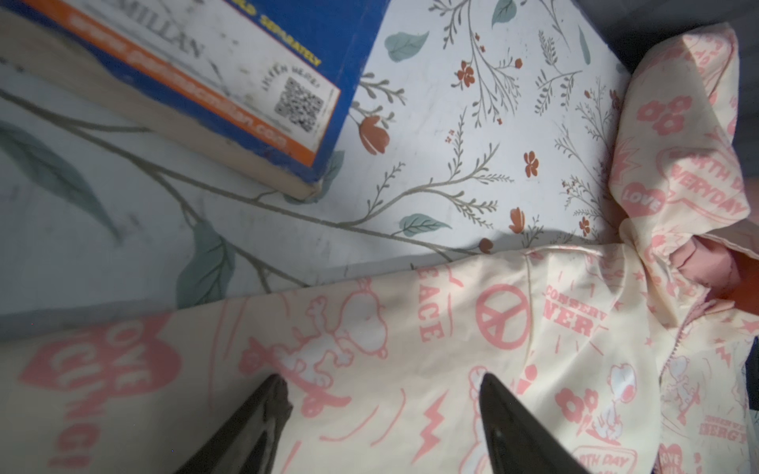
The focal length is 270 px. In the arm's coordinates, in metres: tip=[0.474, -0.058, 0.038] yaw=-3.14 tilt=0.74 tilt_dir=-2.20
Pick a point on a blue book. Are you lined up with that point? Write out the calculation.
Blue book: at (205, 83)
Spot straight below the gripper: (362, 372)
Error right in the image ≈ -0.057 m
Error up in the image ≈ 0.086 m
Image right, in the arm's axes = (cos(yaw), sin(yaw)) = (cos(-3.14), sin(-3.14)) = (-1.000, -0.002)
Image up, in the arm's axes = (-sin(yaw), cos(yaw)) = (0.002, -1.000)
Move = error right · image right + error up · image up = -0.057 · (-1.000, -0.002) + 0.086 · (0.002, -1.000) = (0.057, -0.086) m
Goal = tip + move = (0.474, -0.058) + (0.057, -0.086) = (0.531, -0.144) m
Distance to move = √(0.057² + (-0.086)²) = 0.103 m
Lined up (within 0.02 m)? 0.103 ≥ 0.02, so no
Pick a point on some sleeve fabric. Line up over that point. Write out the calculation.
Sleeve fabric: at (411, 328)
Spot straight below the gripper: (362, 372)
Error right in the image ≈ 0.024 m
Error up in the image ≈ 0.014 m
Image right, in the arm's axes = (cos(yaw), sin(yaw)) = (cos(-3.14), sin(-3.14)) = (-1.000, -0.002)
Image up, in the arm's axes = (-sin(yaw), cos(yaw)) = (0.002, -1.000)
Move = error right · image right + error up · image up = 0.024 · (-1.000, -0.002) + 0.014 · (0.002, -1.000) = (-0.024, -0.014) m
Goal = tip + move = (0.474, -0.058) + (-0.024, -0.014) = (0.450, -0.072) m
Distance to move = √((-0.024)² + (-0.014)²) = 0.028 m
Lined up to begin with (within 0.02 m)? 0.028 ≥ 0.02, so no
